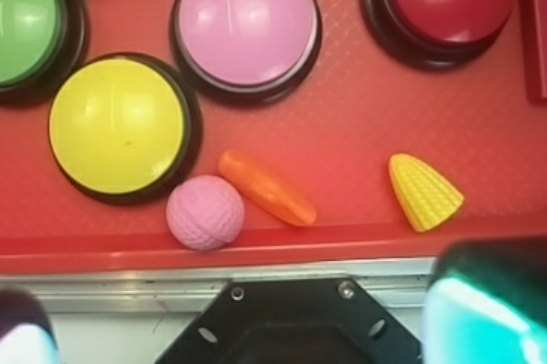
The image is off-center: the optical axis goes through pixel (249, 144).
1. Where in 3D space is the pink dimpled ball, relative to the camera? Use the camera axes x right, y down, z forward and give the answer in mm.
(-22, 35, 250)
